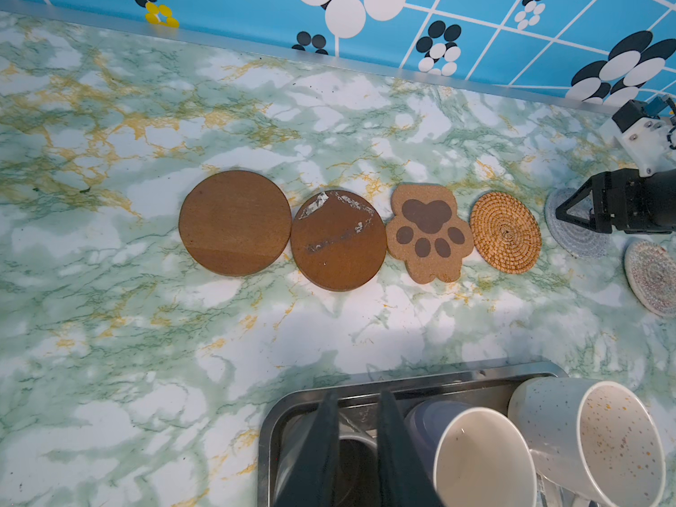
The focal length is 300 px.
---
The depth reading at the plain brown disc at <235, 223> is 32.2 cm.
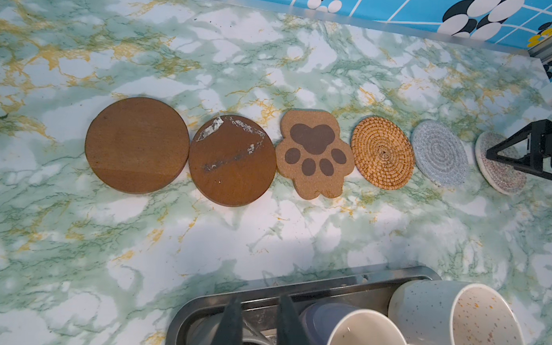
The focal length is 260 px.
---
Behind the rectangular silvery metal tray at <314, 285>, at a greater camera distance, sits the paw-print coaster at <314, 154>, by 5.0 cm.
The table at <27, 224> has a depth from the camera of 25.0 cm.
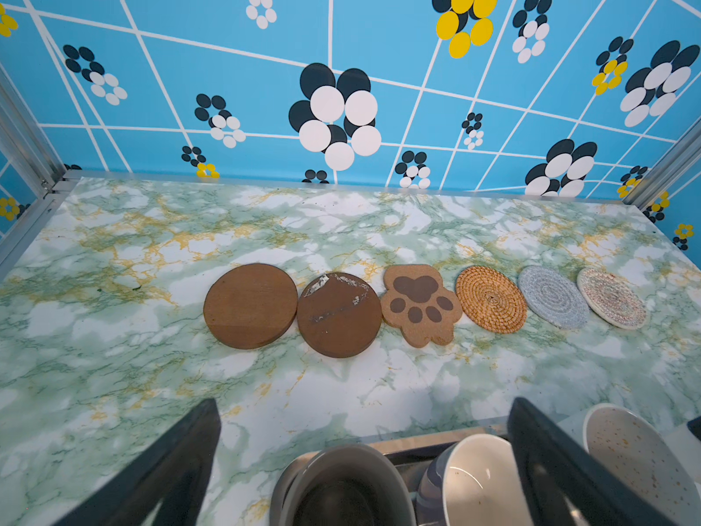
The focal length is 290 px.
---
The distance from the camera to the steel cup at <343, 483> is 27.6 cm.
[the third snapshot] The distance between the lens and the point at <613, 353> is 40.8 cm.
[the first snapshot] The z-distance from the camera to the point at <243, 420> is 28.8 cm.
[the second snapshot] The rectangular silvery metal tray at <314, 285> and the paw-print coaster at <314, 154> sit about 15.4 cm from each other.
